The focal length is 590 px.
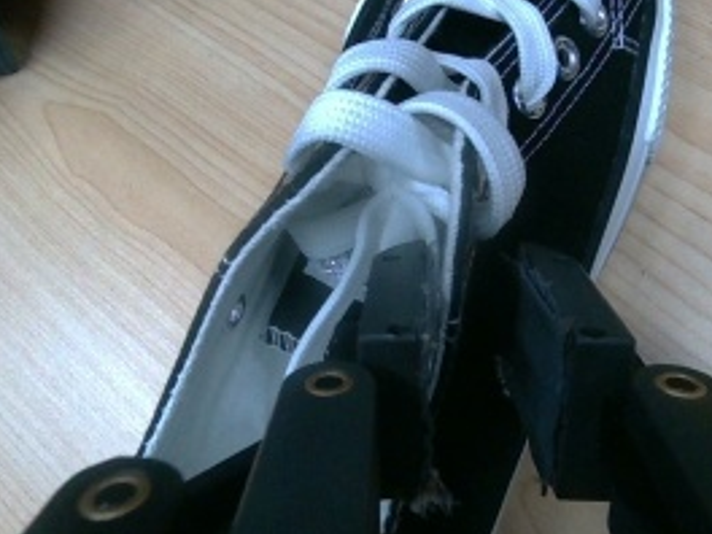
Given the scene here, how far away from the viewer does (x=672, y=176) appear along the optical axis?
165 millimetres

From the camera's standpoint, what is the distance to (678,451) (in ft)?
0.188

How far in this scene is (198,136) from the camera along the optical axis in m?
0.203

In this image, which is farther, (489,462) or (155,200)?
(155,200)

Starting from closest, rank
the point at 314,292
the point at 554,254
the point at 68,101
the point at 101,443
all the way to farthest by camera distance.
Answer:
the point at 554,254 < the point at 314,292 < the point at 101,443 < the point at 68,101

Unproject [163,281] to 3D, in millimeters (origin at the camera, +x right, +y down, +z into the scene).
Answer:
(-59, 5, 187)

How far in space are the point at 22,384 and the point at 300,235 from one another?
0.411 feet

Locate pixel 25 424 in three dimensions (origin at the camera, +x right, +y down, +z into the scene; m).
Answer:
(-0.096, 0.046, 0.181)

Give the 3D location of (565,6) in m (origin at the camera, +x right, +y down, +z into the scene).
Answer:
(0.049, -0.061, 0.132)

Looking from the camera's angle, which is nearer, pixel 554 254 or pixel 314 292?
pixel 554 254

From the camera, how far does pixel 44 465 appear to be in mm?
175

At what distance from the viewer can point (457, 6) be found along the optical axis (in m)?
0.127

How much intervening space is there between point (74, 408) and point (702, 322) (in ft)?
0.591

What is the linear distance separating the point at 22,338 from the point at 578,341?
0.176 m

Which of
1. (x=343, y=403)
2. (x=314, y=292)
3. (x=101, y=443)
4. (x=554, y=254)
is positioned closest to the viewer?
(x=343, y=403)

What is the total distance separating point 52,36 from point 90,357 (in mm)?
127

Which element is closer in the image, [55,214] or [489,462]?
[489,462]

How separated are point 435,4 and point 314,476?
4.24 inches

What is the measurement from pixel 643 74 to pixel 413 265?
0.266 feet

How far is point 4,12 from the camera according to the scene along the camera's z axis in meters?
0.239

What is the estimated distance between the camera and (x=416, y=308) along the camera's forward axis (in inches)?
3.18

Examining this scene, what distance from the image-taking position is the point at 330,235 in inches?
4.19

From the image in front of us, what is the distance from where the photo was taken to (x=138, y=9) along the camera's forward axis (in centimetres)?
22.6
